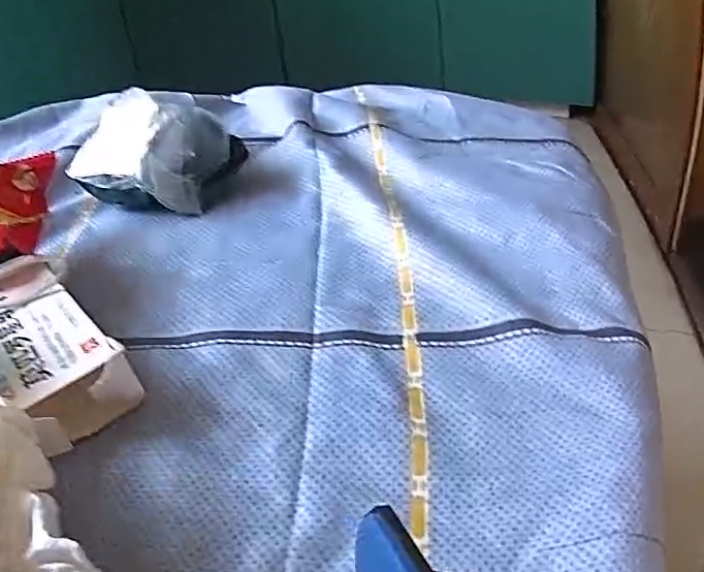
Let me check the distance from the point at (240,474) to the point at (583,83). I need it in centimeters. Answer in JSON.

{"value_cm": 172.3}

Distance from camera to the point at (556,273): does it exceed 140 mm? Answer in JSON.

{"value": true}

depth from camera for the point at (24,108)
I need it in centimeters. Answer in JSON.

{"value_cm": 117.4}

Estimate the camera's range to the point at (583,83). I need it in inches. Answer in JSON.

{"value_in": 64.0}

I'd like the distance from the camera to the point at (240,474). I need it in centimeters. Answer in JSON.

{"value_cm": 17.5}

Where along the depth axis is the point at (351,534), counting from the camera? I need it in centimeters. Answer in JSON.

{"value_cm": 16.1}

